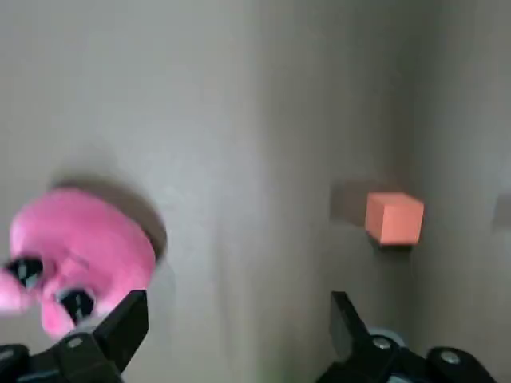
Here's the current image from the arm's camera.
I need to know whether the orange block is less than 680 mm from the hand's fingertips. Reply YES or NO.
=> YES
How much farther forward along the tool axis is the pink plush than the fingertips?
=> 212 mm
Measure the sideways offset of the pink plush from the jaws.
=> left by 217 mm
